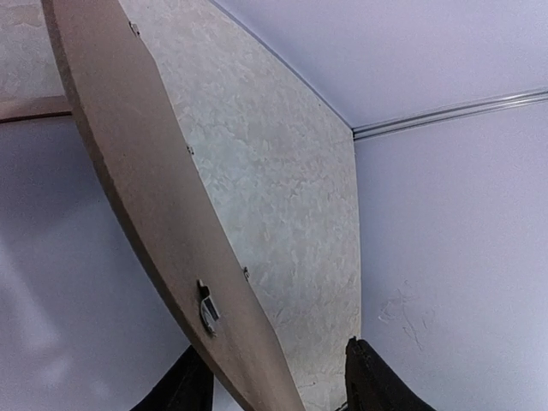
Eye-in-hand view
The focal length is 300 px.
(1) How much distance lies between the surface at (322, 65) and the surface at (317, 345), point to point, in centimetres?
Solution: 56.5 cm.
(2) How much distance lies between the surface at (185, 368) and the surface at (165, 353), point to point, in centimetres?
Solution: 23.4 cm.
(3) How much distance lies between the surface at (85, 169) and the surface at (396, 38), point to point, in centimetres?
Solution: 57.2 cm.
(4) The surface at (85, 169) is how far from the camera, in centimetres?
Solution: 23.0 cm.
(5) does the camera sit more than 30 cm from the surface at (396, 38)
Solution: Yes.
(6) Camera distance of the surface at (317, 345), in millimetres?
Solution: 512 mm.
